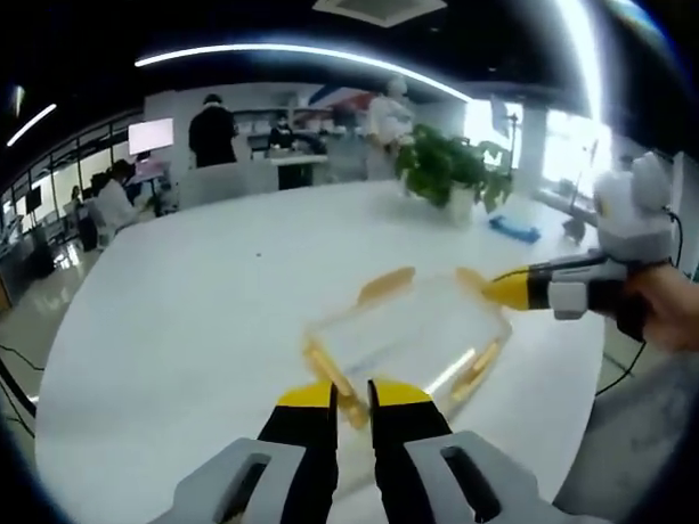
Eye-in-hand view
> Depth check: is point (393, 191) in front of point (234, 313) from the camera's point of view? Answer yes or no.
No
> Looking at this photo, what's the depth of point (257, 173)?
968 mm from the camera.
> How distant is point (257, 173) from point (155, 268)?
Roughly 700 mm.
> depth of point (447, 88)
About 3809 mm.
